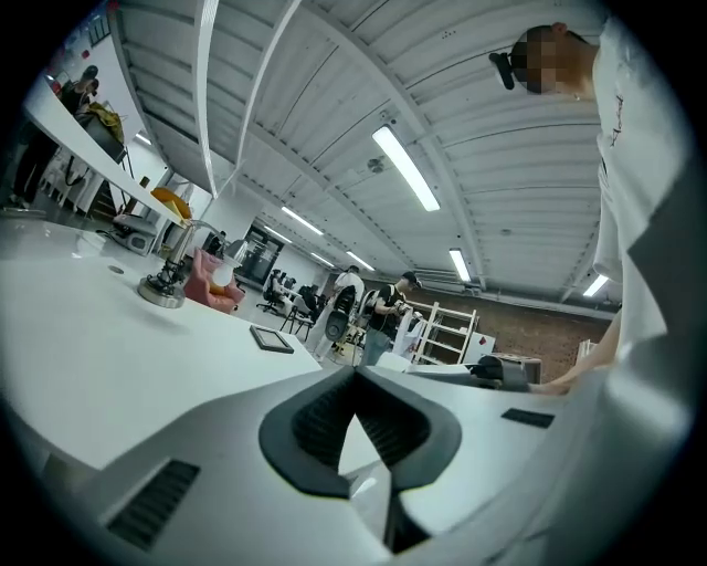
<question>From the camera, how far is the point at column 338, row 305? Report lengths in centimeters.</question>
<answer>226.2 centimeters or so.</answer>
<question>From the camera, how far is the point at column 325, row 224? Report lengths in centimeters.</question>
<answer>428.8 centimeters or so.</answer>
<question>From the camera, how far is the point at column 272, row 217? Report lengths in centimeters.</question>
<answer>438.2 centimeters or so.</answer>
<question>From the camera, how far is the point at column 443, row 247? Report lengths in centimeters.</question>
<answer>310.1 centimeters or so.</answer>
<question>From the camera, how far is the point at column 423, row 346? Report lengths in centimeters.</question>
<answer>378.5 centimeters or so.</answer>
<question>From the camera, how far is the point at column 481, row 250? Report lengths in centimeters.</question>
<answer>261.2 centimeters or so.</answer>
